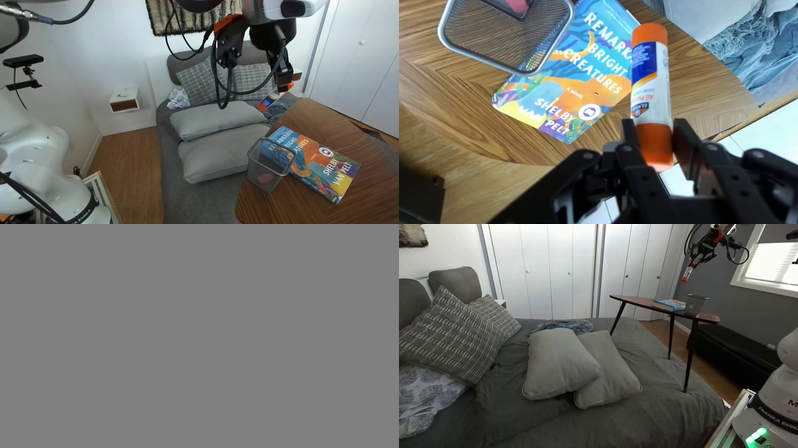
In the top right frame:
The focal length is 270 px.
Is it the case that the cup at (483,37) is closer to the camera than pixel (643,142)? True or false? false
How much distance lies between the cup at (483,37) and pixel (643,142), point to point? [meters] As the crow flies, the cup at (483,37) to pixel (643,142) is 0.286 meters.
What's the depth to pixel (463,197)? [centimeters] Pixel (463,197) lies at roughly 204.9 centimeters from the camera.
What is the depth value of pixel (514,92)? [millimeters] The camera sees pixel (514,92) at a depth of 396 millimeters.
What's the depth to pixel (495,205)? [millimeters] Pixel (495,205) is at a depth of 2232 millimeters.
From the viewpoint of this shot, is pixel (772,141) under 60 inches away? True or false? false
